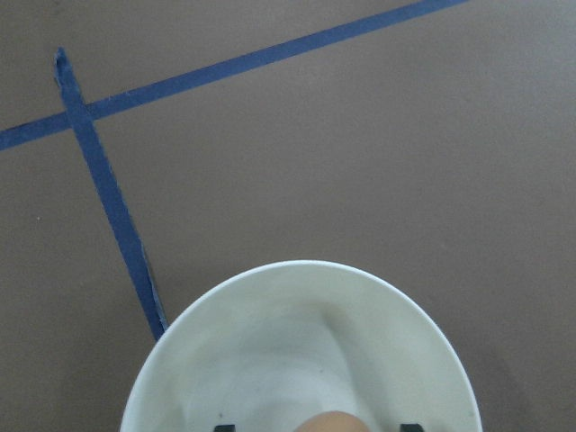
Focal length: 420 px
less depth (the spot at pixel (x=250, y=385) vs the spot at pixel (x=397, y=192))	The spot at pixel (x=250, y=385)
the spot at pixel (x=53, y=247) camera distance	0.186 metres
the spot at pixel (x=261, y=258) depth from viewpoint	0.198 metres
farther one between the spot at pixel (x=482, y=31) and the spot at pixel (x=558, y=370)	The spot at pixel (x=482, y=31)
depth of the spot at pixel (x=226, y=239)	0.199 metres
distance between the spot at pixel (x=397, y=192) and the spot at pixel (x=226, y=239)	0.092 metres
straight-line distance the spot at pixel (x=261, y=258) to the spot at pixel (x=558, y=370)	0.155 metres
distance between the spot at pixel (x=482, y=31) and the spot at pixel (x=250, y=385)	0.246 metres
